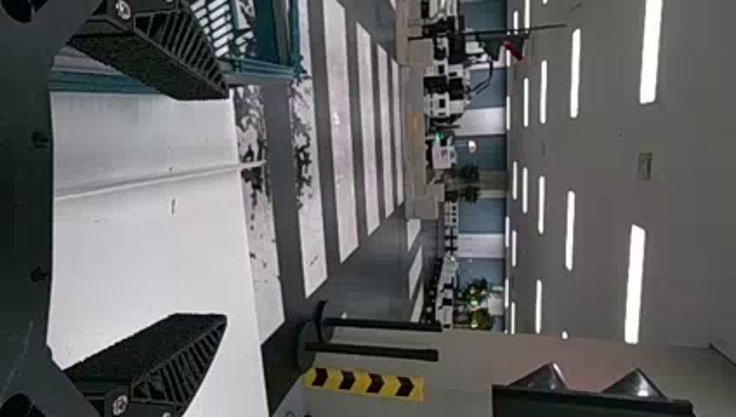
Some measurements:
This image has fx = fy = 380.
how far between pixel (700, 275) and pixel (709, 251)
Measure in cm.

21

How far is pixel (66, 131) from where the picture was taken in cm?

32

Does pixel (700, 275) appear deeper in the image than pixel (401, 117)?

No.

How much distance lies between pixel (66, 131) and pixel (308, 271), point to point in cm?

234

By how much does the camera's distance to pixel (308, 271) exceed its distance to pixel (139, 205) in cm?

222

